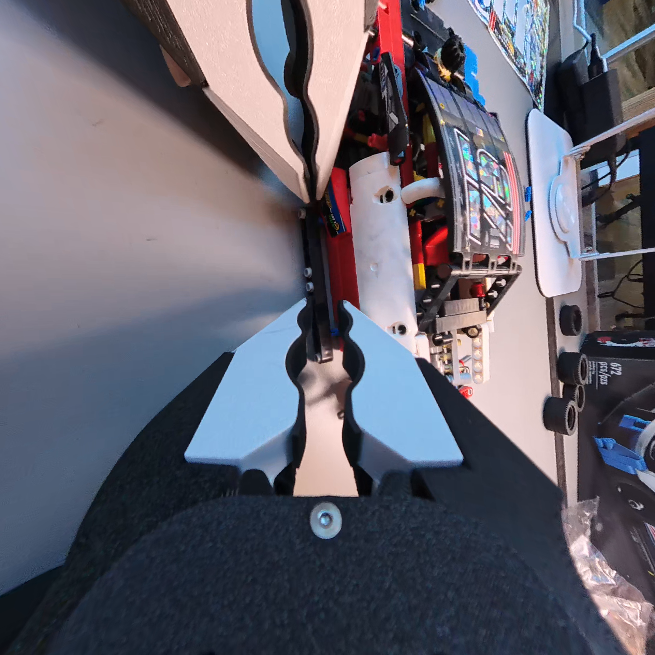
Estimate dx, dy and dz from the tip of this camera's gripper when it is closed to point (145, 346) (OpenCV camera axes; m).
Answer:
(-0.075, 0.022, -0.039)

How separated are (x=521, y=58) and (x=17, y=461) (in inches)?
20.97

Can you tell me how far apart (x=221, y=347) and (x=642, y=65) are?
24.580 ft

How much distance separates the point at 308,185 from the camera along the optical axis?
13.3 cm

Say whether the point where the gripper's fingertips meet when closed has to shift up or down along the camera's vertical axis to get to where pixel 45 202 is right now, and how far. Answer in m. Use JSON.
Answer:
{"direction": "up", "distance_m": 0.030}

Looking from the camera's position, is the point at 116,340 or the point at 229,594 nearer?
the point at 229,594

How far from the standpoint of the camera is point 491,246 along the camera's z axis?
134 mm

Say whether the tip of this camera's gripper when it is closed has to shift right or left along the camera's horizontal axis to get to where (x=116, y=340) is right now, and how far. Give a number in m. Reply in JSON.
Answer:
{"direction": "left", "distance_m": 0.083}

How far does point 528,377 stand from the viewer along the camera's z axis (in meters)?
0.32

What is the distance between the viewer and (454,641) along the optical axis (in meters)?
0.04

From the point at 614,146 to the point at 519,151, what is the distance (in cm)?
19.0

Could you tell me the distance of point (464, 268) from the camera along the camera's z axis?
0.12 m

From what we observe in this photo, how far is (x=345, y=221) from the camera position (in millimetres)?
140

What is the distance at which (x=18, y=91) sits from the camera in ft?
0.31

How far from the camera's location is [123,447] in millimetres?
108

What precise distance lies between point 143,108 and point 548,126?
1.508 feet

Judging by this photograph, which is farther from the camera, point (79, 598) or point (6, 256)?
point (6, 256)

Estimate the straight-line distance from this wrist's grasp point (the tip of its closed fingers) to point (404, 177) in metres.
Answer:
0.07

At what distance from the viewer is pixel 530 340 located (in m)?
0.32

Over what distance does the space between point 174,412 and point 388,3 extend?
0.629 feet

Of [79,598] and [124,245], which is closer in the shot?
[79,598]

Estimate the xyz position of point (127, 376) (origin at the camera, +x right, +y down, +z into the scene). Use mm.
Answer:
(-80, 20, 110)

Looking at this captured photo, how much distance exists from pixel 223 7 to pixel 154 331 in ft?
0.36

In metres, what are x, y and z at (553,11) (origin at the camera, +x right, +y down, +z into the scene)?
(0.311, -0.435, 0.378)

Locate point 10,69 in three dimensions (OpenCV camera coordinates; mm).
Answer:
(-107, -87, 93)
